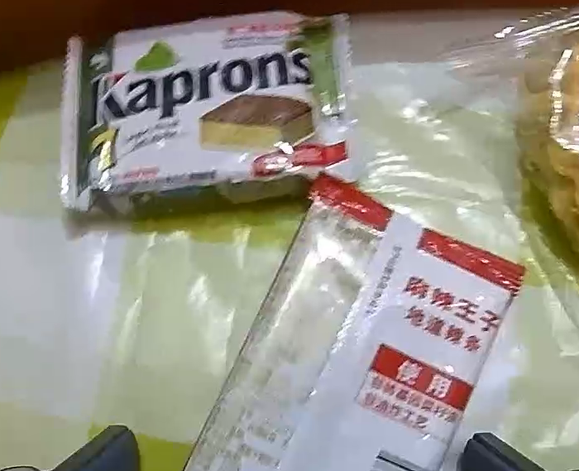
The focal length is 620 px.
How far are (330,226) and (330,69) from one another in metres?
0.05

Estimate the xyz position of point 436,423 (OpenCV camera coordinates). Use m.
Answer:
(0.034, 0.043, 0.137)

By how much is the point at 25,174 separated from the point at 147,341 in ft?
0.23

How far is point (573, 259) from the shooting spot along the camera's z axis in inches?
6.38

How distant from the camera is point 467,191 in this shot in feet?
0.56

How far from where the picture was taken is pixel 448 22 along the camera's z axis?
199 millimetres

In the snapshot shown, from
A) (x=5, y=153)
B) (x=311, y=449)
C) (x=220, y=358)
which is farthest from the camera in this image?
(x=5, y=153)

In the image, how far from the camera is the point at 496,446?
0.12 m

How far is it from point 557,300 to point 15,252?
0.517 ft

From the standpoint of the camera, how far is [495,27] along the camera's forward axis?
19.7cm

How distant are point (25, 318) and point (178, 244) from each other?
0.05 meters

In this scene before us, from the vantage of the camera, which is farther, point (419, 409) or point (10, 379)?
point (10, 379)

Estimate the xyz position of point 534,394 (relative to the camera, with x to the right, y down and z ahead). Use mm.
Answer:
(64, 41, 149)

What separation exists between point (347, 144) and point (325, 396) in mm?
69

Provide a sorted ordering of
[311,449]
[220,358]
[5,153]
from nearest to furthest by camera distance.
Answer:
[311,449]
[220,358]
[5,153]

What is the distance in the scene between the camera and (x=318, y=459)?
136 millimetres

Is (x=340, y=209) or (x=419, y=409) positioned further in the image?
(x=340, y=209)

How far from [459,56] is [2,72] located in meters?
0.16

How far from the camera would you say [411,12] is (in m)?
0.20

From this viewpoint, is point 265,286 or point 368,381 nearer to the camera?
point 368,381

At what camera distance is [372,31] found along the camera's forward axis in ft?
0.65

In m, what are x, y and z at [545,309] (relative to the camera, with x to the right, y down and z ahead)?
(0.069, 0.019, 0.157)

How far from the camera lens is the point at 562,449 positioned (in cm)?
14.4
